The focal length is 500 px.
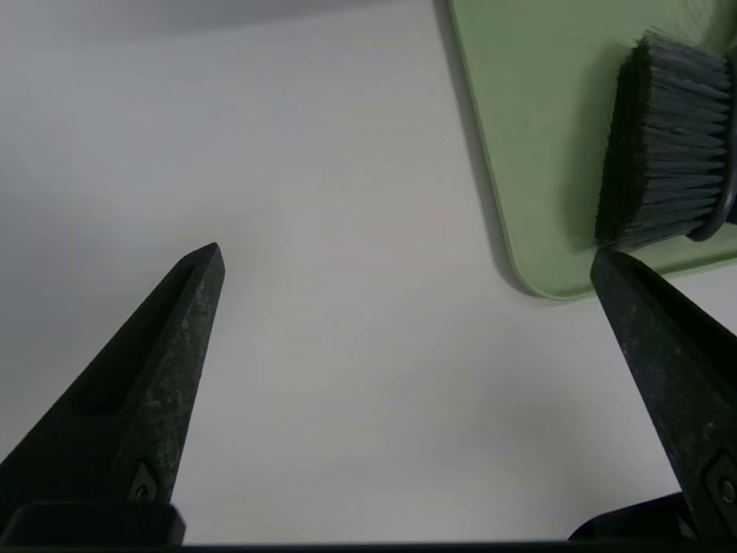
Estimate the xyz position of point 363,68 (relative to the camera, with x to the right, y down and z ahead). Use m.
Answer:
(-0.003, -0.140, 0.334)

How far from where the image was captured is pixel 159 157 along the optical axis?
316mm

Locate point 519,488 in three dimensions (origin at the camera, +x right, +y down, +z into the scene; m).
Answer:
(0.097, 0.136, 0.315)

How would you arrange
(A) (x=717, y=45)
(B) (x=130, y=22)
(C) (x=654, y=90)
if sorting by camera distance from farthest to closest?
(A) (x=717, y=45) > (B) (x=130, y=22) > (C) (x=654, y=90)

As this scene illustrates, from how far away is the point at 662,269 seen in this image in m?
0.337

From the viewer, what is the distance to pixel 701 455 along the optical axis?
83mm

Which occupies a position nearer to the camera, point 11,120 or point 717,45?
point 11,120

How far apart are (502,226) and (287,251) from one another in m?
0.143

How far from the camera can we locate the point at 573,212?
1.100 feet

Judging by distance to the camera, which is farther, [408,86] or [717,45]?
[717,45]

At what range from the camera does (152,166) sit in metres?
0.315

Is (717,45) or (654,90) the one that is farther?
(717,45)

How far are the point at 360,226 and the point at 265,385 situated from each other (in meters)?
0.118

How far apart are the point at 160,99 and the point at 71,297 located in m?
0.137

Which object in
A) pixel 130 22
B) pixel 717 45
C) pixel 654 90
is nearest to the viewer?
pixel 654 90

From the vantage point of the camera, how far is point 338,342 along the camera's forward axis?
1.032ft

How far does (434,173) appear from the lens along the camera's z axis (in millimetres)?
331

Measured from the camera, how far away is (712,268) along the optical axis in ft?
1.110

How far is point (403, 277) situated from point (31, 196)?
0.239 meters

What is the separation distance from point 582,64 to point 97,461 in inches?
14.90

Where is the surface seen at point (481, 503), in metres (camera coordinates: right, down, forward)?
(0.072, 0.144, 0.312)

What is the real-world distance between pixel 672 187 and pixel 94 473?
0.320m

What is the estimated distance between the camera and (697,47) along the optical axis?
32.3 centimetres
